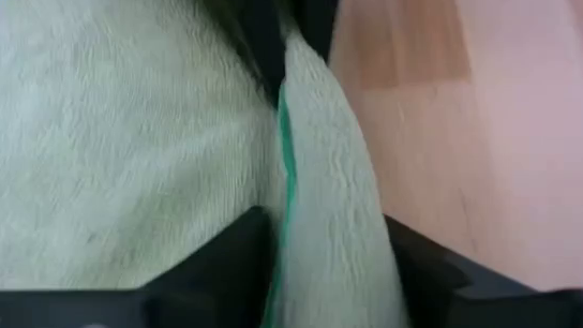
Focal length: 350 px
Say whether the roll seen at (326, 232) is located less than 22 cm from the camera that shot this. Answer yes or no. Yes.
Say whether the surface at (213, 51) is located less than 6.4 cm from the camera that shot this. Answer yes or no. No.
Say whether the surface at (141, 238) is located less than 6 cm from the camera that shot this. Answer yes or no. No.
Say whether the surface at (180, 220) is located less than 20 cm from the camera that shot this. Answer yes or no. Yes.
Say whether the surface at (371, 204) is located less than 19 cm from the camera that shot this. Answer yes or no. Yes.
